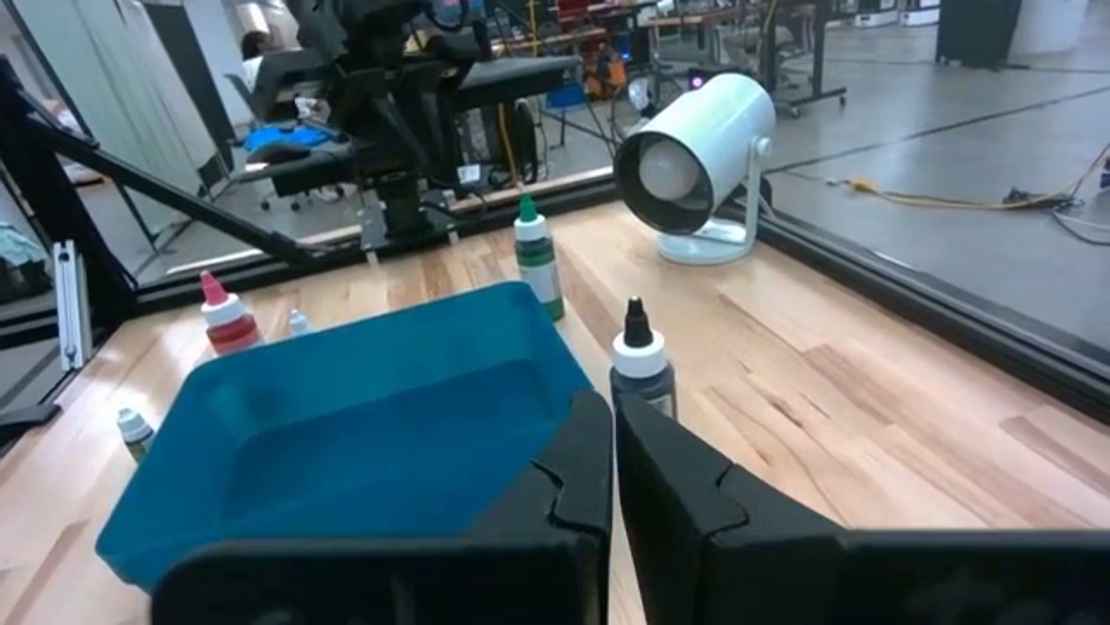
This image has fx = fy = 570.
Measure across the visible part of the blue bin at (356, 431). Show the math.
Actual span ≈ 25.2 cm
Opposite edges: (118, 503), (586, 380)
Apparent span = √((586 - 118)² + (503 - 380)²) = 484 px
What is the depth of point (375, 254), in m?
0.73
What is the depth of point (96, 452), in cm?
44.9
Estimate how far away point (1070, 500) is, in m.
0.28
